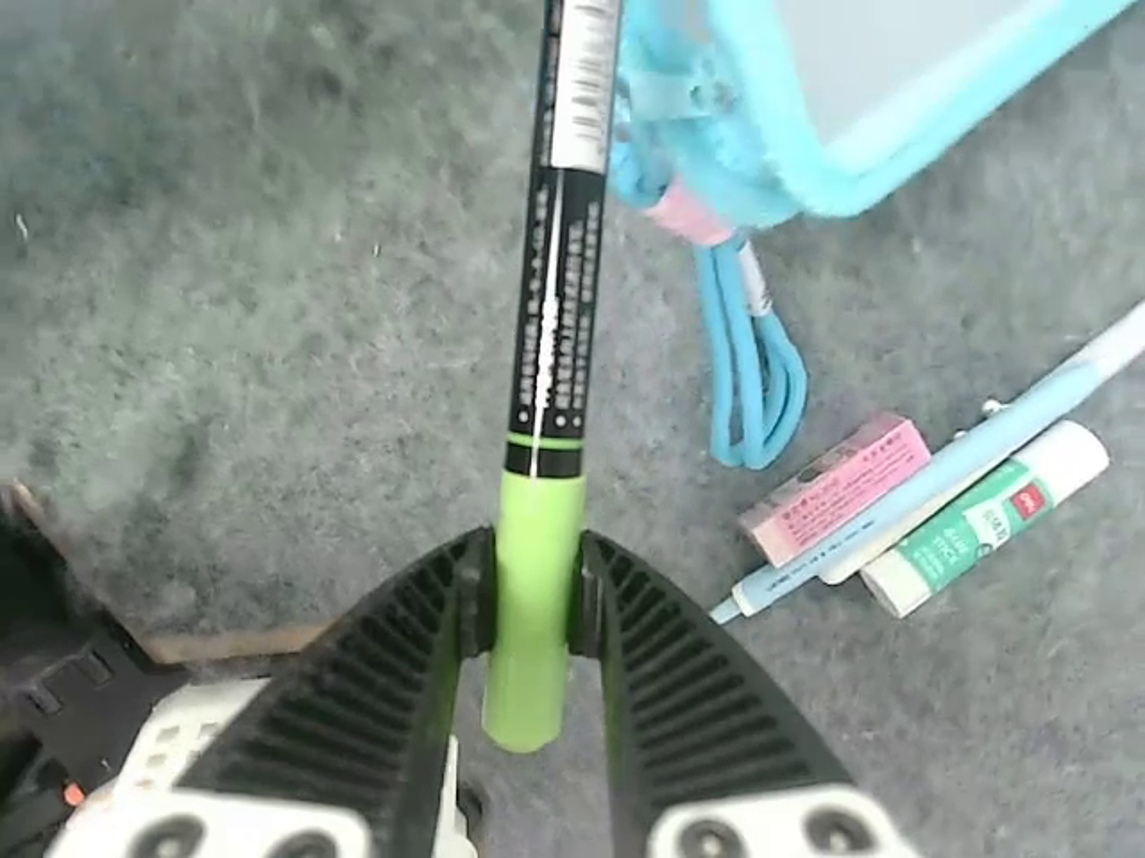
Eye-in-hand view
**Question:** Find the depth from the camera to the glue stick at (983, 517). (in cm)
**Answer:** 25.0cm

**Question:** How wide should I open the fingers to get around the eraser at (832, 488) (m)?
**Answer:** 0.020m

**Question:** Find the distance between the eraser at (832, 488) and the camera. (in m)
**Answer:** 0.244m

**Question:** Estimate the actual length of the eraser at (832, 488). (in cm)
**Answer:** 6.1cm

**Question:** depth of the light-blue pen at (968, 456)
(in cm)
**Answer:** 25.2cm

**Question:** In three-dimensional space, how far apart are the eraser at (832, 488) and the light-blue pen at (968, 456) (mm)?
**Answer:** 46mm

